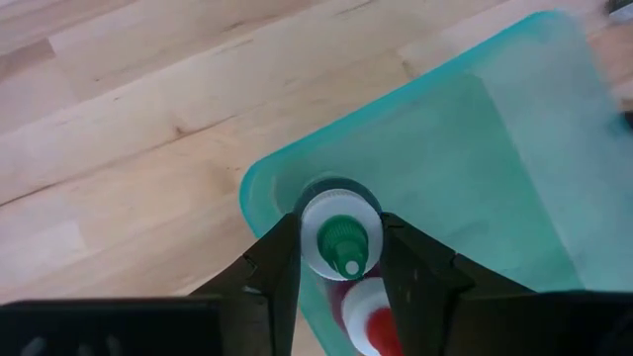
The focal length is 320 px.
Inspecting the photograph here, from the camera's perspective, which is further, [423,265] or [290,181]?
[290,181]

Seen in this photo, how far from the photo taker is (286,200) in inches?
8.40

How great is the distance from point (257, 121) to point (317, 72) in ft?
0.17

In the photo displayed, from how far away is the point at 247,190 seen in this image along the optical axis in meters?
0.21

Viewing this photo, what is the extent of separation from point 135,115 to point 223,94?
5.7 centimetres

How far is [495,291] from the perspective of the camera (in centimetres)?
6.0

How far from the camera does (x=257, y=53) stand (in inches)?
8.24

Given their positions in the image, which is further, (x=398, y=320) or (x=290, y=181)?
(x=290, y=181)

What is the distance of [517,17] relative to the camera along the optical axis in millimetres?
223

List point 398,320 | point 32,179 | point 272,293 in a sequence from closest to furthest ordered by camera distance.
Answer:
1. point 272,293
2. point 398,320
3. point 32,179

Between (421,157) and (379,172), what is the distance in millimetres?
31

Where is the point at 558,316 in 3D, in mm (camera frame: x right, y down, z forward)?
(31, 18, 40)

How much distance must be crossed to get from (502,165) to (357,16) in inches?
5.69

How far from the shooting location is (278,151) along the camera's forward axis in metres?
0.21

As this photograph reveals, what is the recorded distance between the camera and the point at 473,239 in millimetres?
225

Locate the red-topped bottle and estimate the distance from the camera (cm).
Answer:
(374,318), 11.9 cm

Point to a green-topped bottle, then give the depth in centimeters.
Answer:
(340, 242), 9.3 centimeters

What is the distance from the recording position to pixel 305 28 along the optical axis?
21.1 centimetres

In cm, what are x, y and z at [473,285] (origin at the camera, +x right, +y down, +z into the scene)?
(3.1, 2.1, 6.2)
